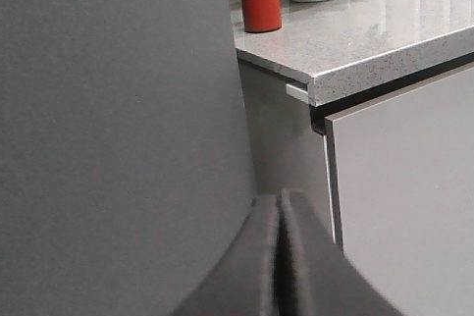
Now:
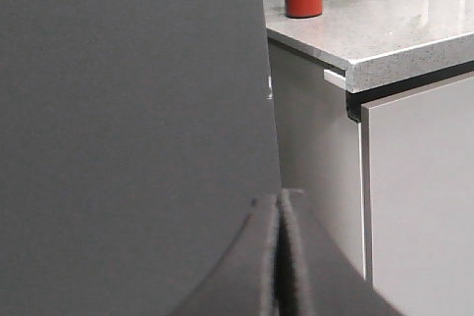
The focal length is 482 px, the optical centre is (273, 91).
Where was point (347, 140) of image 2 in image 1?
[313, 154]
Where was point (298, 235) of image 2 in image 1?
on the gripper
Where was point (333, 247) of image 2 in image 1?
on the gripper
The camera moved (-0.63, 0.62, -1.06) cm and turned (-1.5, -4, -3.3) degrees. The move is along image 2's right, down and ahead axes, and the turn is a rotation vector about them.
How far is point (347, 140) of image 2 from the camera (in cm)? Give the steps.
In image 1: (313, 154)
Lens distortion: small
Without the rotation = (313, 154) rotated by (1.5, 4, 3.3) degrees = (344, 145)
Disparity in y = 145 - 140 = 5 px, too small to triangulate
Depth ~ 76.9 cm
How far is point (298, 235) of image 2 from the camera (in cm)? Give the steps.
In image 1: it moves with the camera, so can't triangulate
Depth ~ 9.1 cm
